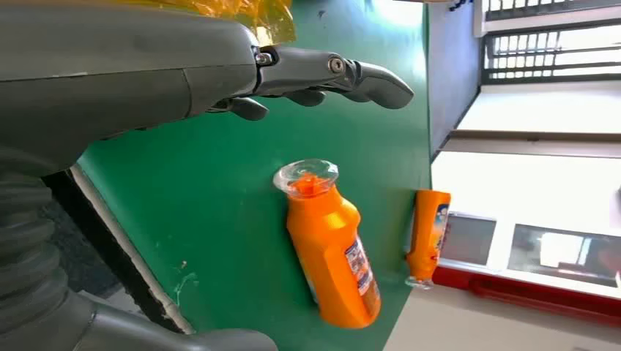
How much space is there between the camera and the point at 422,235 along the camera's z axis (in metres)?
0.68

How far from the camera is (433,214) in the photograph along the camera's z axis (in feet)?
2.19

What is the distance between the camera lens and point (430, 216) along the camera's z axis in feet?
2.19
